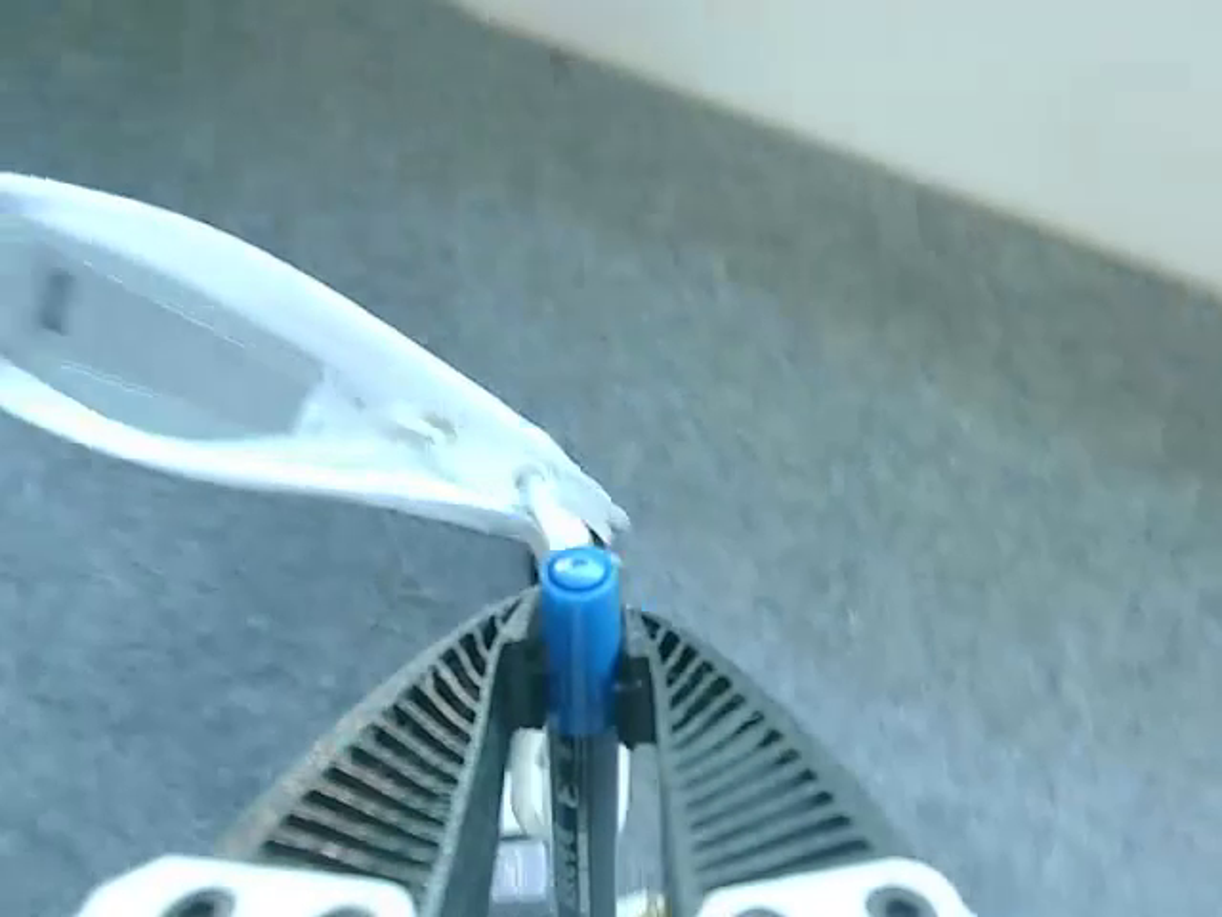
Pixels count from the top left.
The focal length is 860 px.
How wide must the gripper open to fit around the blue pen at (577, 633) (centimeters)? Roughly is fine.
1 centimeter
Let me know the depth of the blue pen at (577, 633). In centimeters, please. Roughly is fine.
12 centimeters
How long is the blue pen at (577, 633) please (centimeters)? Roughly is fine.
3 centimeters
